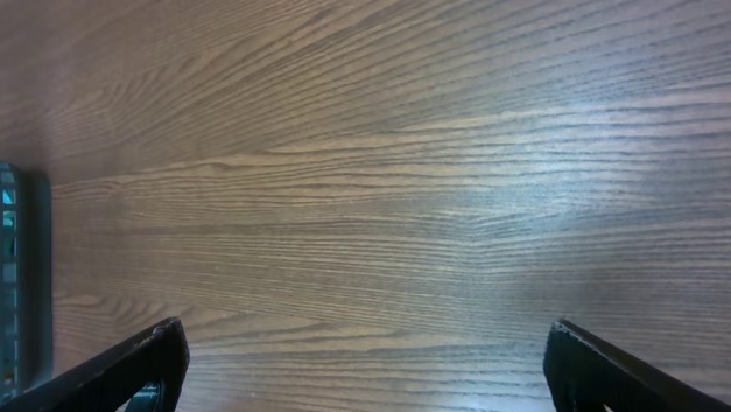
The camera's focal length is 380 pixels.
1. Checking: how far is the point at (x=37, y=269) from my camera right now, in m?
0.554 meters.
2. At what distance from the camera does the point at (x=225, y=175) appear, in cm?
40.0 centimeters.
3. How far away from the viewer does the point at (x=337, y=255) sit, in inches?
13.2 inches.
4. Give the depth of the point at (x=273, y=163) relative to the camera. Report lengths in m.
0.369 meters.
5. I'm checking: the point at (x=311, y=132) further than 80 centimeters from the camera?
Nope.
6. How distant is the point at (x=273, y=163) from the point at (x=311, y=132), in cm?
5.3 centimeters.
